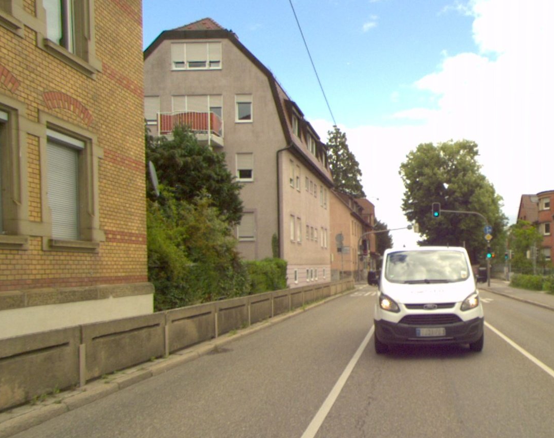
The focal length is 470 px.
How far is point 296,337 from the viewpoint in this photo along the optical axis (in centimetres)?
1171

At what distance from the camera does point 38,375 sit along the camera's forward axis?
6.26 metres

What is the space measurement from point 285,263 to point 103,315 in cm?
1267

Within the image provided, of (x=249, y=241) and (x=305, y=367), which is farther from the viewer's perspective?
(x=249, y=241)

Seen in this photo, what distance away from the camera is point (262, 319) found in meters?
13.9

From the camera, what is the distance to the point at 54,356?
650 cm

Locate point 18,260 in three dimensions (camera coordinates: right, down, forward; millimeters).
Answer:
(-3758, 716, 8605)

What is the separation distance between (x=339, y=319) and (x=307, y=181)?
13948mm

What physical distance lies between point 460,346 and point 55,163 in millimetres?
7860

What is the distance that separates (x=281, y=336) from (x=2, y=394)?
7.14 meters

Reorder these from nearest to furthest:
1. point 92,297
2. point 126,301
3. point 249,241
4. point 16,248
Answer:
point 16,248, point 92,297, point 126,301, point 249,241

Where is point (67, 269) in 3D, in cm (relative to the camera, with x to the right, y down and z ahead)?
(-346, 96, 956)

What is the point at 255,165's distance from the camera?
78.4ft

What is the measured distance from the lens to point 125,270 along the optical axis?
11.1 metres

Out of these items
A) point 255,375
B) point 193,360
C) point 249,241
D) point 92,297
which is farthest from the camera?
point 249,241

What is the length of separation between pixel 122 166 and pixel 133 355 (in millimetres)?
4700

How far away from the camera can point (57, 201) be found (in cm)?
977

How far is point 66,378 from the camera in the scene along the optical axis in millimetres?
6666

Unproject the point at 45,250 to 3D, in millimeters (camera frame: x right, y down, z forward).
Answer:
(-3576, 597, 9039)

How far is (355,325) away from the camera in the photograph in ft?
43.7

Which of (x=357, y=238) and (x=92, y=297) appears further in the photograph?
(x=357, y=238)

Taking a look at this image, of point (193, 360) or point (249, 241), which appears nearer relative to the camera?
point (193, 360)

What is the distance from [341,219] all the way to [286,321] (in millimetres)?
33340
